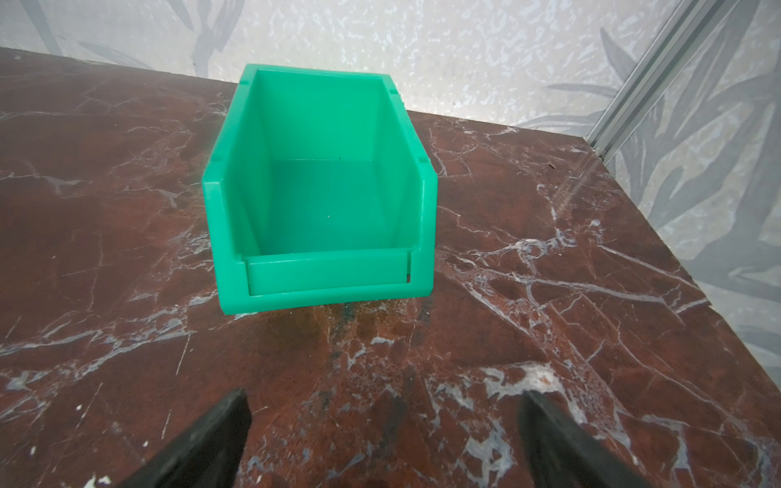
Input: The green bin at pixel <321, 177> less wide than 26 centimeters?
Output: Yep.
